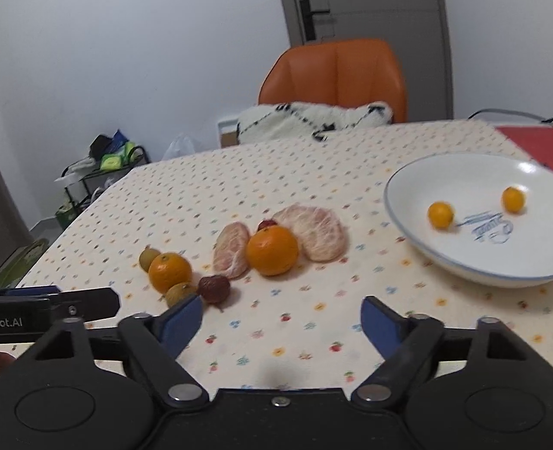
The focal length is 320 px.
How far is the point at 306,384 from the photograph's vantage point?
17.5 centimetres

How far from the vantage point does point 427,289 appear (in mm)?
215

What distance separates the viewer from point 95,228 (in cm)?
41.3

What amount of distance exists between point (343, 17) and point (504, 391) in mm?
1763

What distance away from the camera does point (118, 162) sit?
67.68 inches

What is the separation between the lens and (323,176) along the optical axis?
0.406 meters

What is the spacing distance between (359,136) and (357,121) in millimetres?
338

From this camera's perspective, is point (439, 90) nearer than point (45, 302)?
No

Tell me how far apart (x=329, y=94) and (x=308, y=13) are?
81.2cm

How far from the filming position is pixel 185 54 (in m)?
1.566

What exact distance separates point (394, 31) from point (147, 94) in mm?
1439

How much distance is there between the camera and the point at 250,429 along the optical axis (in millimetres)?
48

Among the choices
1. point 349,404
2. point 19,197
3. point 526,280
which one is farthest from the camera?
point 19,197

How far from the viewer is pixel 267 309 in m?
0.235

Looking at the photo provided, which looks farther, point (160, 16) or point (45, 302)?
point (160, 16)

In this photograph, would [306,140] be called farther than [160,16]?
No

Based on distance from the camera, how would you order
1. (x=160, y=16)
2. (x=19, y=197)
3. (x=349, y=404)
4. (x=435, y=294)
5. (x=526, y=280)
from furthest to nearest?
1. (x=19, y=197)
2. (x=160, y=16)
3. (x=435, y=294)
4. (x=526, y=280)
5. (x=349, y=404)

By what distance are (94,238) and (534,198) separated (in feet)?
1.732

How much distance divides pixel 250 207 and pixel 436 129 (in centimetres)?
35.8

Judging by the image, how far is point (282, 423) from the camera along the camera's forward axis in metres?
0.049

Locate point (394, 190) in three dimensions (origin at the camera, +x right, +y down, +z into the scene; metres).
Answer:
(0.105, -0.031, 0.274)

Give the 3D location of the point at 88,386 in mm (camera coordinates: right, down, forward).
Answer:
(-39, 33, 52)

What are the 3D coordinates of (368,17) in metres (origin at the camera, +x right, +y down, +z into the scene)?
(0.476, -1.075, 1.375)
